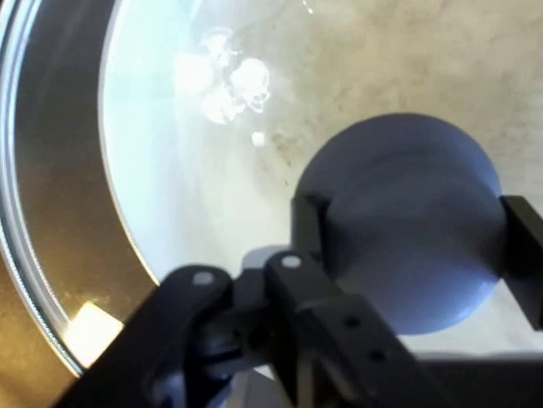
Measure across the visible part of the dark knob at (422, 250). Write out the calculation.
True size ≈ 6.1 cm
Opposite edges: (370, 118), (452, 324)
Size in pixels = √((452 − 370)² + (324 − 118)²) = 222 px
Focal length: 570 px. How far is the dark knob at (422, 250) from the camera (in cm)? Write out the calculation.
Distance = focal length × true size ÷ size in pixels = 570 × 6.1 ÷ 222 = 15.7 cm
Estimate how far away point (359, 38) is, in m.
0.271
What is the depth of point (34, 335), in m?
0.375
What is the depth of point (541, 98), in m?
0.277
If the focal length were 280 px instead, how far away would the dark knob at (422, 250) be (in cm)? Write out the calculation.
Distance = focal length × true size ÷ size in pixels = 280 × 6.1 ÷ 222 = 7.7 cm
